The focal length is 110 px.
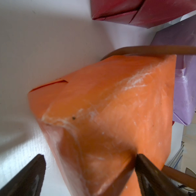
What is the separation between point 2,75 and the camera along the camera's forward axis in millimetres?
85

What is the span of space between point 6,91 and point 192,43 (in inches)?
9.68

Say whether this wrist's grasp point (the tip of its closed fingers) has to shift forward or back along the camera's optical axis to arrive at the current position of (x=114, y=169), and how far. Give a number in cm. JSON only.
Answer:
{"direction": "back", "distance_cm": 2.3}

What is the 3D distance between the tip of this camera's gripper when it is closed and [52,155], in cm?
5.7

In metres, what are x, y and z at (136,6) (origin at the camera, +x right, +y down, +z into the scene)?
(0.039, -0.088, 0.116)

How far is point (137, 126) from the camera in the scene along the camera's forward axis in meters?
0.084

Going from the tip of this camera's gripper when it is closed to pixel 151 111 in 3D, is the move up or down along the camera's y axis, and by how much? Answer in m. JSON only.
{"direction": "up", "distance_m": 0.040}

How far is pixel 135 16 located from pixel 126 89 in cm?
11.4

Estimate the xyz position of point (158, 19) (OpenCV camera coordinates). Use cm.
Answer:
(8.6, -10.5, 16.3)

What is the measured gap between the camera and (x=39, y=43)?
99 millimetres

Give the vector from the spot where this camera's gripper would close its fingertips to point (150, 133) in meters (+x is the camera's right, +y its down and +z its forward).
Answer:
(0.053, -0.021, 0.005)

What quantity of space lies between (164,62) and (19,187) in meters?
0.138

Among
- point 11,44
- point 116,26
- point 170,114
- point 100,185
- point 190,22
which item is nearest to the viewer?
point 100,185

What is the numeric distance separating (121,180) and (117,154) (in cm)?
2.2

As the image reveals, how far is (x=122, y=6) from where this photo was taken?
11.5 cm

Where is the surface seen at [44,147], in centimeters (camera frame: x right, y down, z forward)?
(-6.0, 5.2, 11.7)

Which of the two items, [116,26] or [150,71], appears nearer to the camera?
[150,71]

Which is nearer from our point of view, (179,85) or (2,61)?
(2,61)

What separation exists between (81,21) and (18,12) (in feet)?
0.209

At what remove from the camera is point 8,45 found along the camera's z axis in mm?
85

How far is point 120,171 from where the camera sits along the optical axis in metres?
0.077

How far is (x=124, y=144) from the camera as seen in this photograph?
77mm

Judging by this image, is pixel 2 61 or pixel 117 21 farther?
pixel 117 21

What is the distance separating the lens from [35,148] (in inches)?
4.35

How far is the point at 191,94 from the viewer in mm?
191

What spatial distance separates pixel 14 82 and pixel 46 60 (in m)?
0.034

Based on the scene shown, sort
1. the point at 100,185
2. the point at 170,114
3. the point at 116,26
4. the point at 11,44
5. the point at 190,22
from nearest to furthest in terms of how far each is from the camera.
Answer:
the point at 100,185 < the point at 11,44 < the point at 170,114 < the point at 116,26 < the point at 190,22
